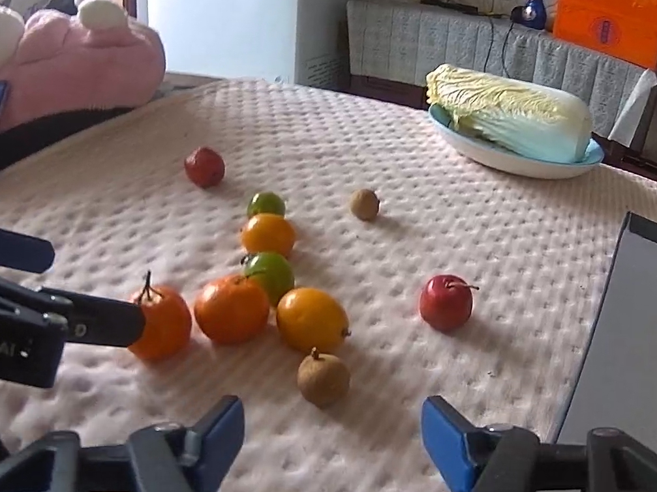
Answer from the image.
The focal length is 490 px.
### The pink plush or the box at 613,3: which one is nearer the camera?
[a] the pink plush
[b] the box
[a]

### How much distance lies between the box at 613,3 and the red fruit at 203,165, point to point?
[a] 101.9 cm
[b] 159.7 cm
[b]

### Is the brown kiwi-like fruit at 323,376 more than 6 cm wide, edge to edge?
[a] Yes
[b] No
[b]

